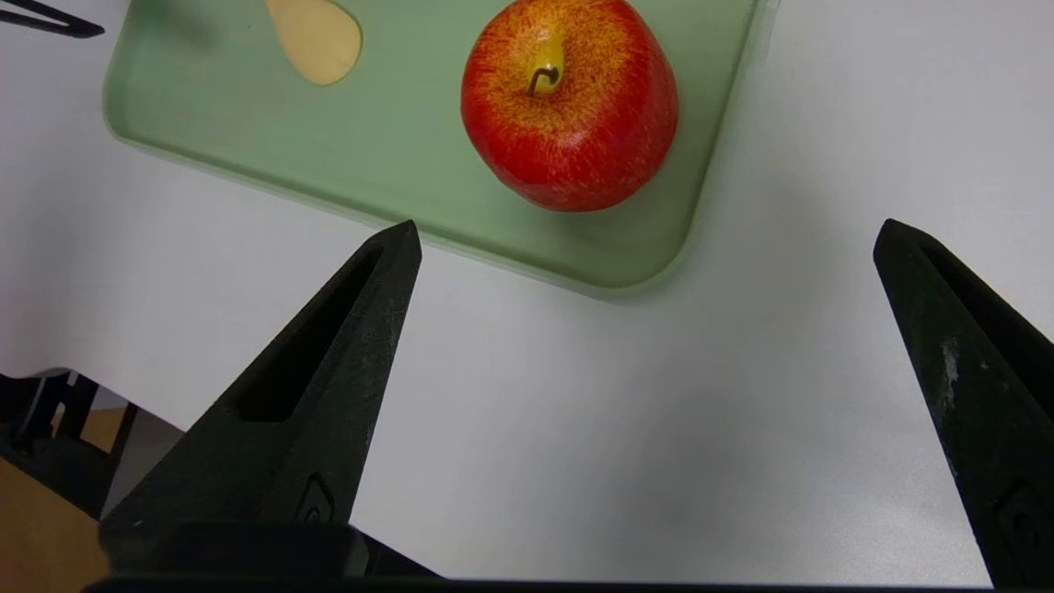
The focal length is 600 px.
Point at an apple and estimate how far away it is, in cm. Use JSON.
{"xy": [569, 96], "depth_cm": 19.4}
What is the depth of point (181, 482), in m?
0.06
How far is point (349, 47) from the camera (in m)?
0.31
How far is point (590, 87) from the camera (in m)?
0.19
